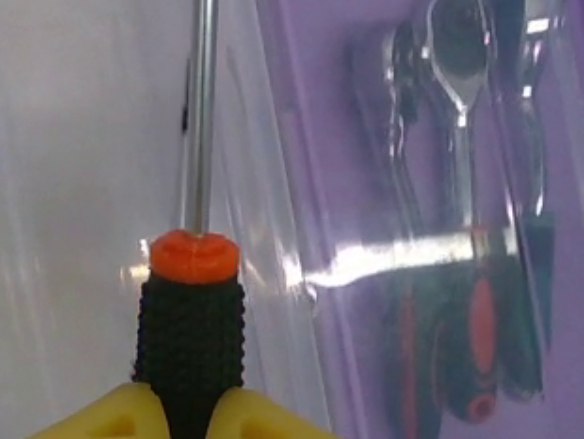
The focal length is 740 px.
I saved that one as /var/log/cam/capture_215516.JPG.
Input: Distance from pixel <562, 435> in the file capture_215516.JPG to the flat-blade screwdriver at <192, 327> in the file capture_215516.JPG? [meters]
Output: approximately 0.241 m
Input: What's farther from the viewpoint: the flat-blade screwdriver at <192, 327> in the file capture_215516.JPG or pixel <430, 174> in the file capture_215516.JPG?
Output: pixel <430, 174> in the file capture_215516.JPG
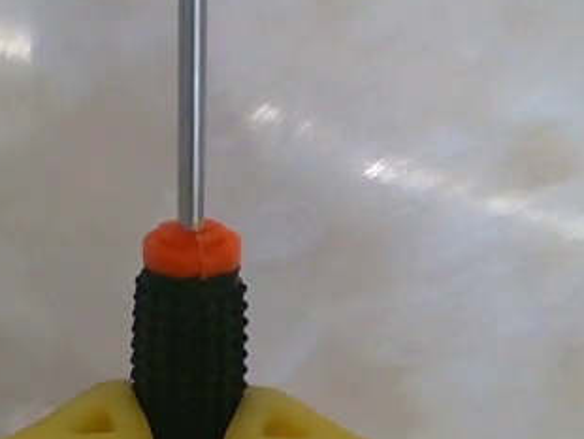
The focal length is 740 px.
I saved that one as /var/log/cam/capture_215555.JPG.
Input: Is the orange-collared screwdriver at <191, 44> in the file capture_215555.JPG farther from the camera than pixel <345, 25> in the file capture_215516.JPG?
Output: no
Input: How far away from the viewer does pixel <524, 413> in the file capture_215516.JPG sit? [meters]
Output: approximately 0.290 m
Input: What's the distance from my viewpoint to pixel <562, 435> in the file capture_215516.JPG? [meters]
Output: approximately 0.295 m
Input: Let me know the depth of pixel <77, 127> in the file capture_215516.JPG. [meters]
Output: approximately 0.234 m
